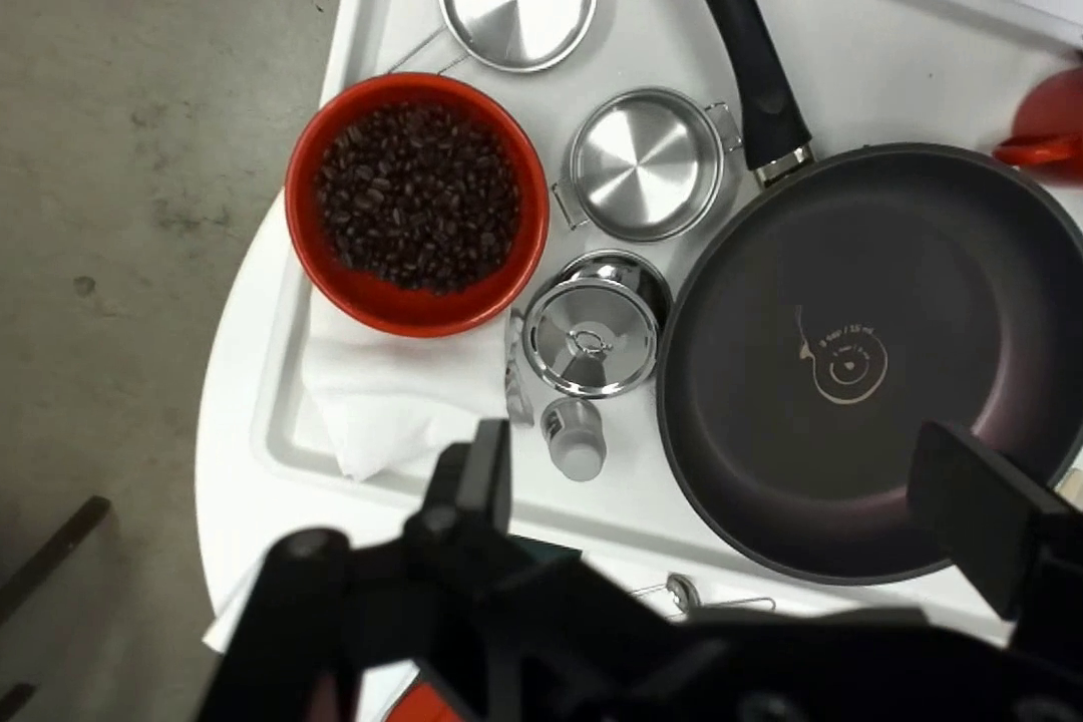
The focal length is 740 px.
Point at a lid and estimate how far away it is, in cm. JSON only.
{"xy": [593, 327], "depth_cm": 52.8}
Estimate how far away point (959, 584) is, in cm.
60.7
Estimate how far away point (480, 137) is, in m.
0.472
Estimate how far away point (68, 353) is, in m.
1.287
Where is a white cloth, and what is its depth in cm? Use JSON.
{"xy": [405, 392], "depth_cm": 49.2}
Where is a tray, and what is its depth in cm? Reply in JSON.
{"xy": [910, 68], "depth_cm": 50.1}
